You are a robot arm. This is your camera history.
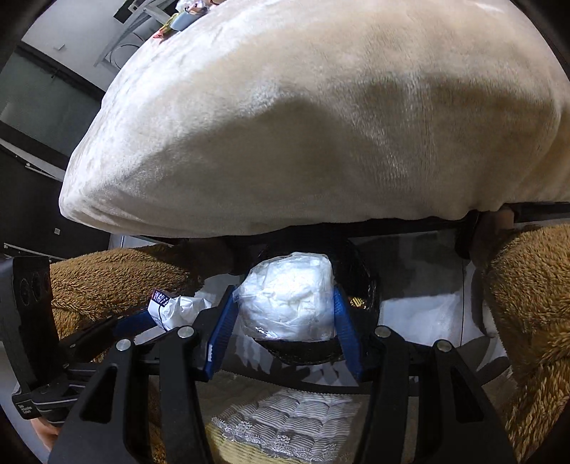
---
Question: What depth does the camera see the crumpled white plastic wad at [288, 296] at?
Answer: 100 millimetres

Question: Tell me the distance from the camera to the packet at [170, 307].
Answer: 142 millimetres

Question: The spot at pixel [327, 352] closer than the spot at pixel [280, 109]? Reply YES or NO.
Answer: NO

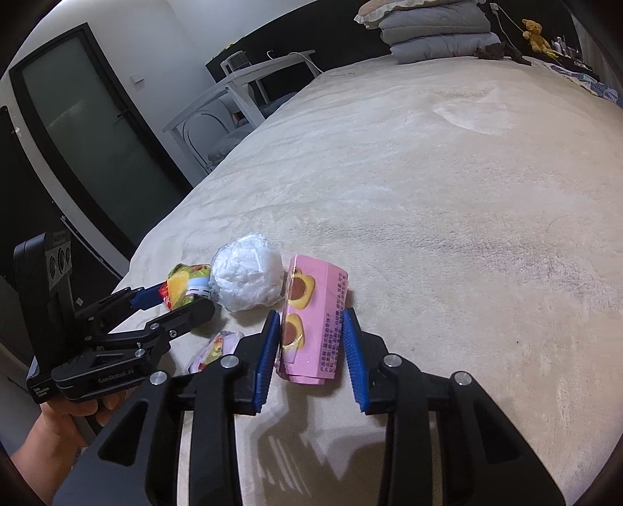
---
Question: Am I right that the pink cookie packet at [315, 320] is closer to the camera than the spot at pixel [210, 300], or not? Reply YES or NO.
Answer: YES

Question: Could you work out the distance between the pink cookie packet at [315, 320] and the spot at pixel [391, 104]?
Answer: 399 millimetres

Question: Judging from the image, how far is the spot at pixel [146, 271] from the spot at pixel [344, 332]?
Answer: 328 millimetres

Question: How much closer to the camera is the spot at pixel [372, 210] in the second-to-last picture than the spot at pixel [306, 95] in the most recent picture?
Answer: 609 millimetres

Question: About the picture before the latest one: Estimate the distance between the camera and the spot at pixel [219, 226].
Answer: 232 millimetres

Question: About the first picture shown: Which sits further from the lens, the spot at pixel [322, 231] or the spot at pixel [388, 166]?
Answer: The spot at pixel [322, 231]

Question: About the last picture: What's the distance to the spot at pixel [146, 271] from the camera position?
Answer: 305 millimetres

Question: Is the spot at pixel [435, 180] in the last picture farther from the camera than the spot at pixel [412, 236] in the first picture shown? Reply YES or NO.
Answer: NO

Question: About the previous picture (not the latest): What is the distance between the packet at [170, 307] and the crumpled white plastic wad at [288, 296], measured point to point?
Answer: 99 millimetres

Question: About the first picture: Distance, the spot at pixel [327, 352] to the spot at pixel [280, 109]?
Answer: 357 millimetres

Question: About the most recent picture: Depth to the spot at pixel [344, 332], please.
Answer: 112 millimetres

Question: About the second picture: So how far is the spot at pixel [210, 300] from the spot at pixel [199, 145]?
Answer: 1443 millimetres

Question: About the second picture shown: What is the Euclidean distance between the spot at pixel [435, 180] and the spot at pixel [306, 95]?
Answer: 853 millimetres

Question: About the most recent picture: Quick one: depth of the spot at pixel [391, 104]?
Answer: 336 millimetres

